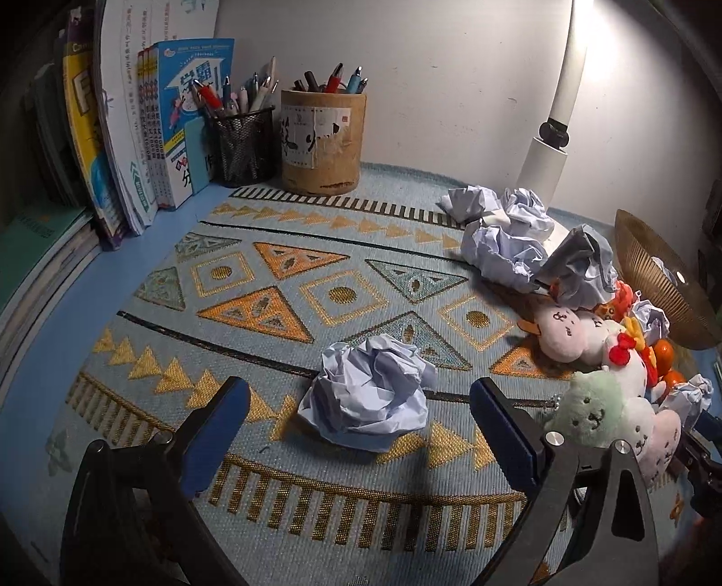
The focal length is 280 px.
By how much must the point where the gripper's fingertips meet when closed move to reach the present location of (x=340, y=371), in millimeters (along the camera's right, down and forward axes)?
(-7, -6, -20)

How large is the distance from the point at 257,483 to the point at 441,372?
12.0cm

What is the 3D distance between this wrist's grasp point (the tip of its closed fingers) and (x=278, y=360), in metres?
0.05

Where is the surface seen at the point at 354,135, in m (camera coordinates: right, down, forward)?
(-0.004, -0.176, 0.258)

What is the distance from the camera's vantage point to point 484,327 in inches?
7.29

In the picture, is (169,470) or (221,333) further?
(221,333)

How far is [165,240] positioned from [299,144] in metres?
0.17

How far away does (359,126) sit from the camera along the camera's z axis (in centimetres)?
25.6

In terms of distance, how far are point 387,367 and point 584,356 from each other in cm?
15.9

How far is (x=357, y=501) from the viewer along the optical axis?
0.10 metres

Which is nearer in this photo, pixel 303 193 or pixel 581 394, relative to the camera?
pixel 581 394

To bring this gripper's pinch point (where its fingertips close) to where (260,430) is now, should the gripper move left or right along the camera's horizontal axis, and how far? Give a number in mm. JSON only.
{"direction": "left", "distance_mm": 50}

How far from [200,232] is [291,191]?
0.12m

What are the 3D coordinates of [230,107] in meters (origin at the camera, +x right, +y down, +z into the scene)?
(-0.157, -0.238, 0.254)

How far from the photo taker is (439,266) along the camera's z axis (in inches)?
8.99

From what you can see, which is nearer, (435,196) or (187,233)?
(187,233)

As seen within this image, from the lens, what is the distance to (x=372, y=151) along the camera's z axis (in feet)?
1.10

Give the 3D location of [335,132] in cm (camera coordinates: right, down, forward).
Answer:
(-2.2, -17.1, 24.5)

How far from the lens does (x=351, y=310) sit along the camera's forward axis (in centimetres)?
18.7

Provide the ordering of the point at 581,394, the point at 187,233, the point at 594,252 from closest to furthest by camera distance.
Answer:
1. the point at 581,394
2. the point at 594,252
3. the point at 187,233

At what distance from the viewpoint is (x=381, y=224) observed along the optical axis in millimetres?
265

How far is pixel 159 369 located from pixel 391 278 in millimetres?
179

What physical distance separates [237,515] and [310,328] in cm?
12.0

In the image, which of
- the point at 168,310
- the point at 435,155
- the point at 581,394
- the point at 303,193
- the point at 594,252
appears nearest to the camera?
the point at 581,394

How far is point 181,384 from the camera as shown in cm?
13.5

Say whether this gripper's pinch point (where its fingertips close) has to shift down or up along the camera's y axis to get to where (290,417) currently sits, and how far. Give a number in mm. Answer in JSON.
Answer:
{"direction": "down", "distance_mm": 26}

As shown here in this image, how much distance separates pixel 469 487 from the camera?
110 millimetres
